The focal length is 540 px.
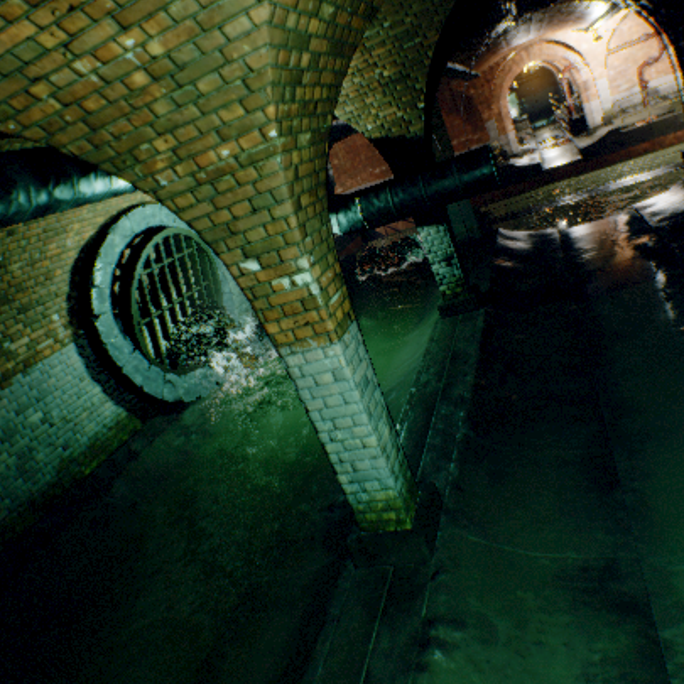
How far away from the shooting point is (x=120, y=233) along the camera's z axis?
27.2ft

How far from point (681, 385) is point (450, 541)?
3.22 meters

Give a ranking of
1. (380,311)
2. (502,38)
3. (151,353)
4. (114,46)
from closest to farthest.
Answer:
(114,46), (151,353), (380,311), (502,38)

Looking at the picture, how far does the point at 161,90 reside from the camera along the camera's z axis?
8.91ft

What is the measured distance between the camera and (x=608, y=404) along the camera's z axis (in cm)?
583

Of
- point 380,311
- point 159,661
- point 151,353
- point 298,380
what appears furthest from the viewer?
point 380,311

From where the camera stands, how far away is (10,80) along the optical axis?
2.64 m

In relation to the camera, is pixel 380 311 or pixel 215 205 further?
pixel 380 311

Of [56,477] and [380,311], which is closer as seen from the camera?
[56,477]

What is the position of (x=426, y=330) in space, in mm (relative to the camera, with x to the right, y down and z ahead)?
(1380, -236, 8785)

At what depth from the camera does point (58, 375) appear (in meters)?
7.45

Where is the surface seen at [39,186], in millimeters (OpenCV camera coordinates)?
(-2602, -1359, 4596)

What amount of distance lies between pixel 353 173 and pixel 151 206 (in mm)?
20639

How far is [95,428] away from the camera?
25.8 ft

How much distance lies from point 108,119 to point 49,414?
5.48 meters

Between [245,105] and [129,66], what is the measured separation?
590mm

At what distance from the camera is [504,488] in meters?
4.84

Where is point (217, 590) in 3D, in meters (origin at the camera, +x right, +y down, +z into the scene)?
(-1.21, 2.38, 5.58)

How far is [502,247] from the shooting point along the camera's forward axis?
11.5m

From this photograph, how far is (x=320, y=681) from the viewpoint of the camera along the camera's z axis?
3.62 m

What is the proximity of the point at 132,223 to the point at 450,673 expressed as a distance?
7.53 metres

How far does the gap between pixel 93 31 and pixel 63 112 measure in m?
0.60

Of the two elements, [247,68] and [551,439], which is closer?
[247,68]
